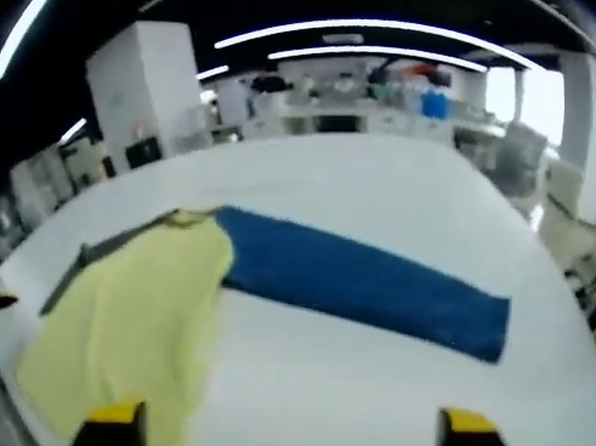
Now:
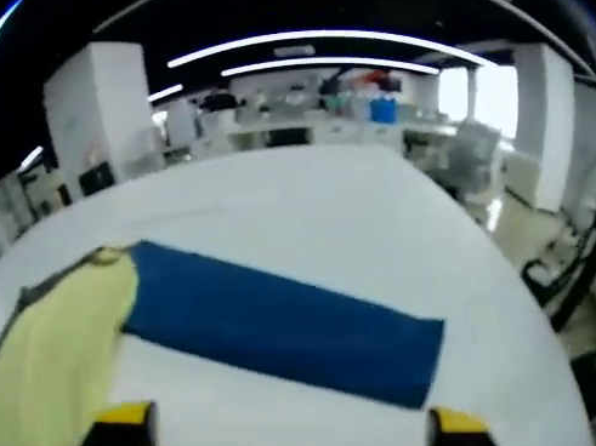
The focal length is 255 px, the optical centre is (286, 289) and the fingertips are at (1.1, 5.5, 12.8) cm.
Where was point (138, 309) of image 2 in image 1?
[239, 266]
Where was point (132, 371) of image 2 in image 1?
[235, 324]
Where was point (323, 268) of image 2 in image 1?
[400, 242]
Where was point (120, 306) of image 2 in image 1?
[220, 262]
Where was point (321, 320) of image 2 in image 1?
[410, 286]
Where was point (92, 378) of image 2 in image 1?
[193, 329]
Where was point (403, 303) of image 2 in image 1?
[475, 282]
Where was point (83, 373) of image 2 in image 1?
[180, 324]
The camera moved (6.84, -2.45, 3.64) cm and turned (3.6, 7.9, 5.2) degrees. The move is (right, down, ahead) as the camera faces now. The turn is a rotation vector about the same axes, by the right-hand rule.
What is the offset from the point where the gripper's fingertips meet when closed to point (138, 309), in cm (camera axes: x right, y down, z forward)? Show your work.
In image 1: (239, 266)
Lens distortion: too large to triangulate
Estimated depth: about 25.7 cm
Right of the camera: about -16.9 cm
Down from the camera: about 2.3 cm
Offset = (right, down, depth) - fingertips = (-16.9, 2.3, 25.7) - (1.1, 5.5, 12.8) = (-18.0, -3.2, 12.9) cm
If I closed now, would that point be between the fingertips? no
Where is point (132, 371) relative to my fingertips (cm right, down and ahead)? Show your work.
In image 1: (235, 324)
Lens distortion: too large to triangulate
Estimated depth: about 19.8 cm
Right of the camera: about -14.3 cm
Down from the camera: about 7.7 cm
Offset = (right, down, depth) - fingertips = (-14.3, 7.7, 19.8) - (1.1, 5.5, 12.8) = (-15.4, 2.2, 7.0) cm
If I closed now, would that point be between the fingertips? no
